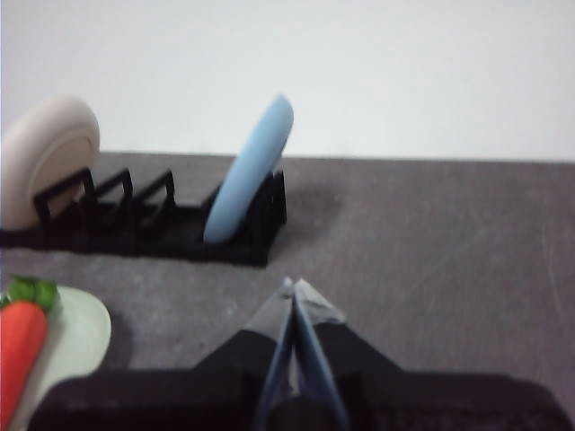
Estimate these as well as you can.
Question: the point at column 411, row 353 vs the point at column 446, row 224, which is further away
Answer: the point at column 446, row 224

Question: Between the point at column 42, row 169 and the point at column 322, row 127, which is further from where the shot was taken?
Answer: the point at column 322, row 127

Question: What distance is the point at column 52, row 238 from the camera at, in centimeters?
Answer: ~52.7 centimeters

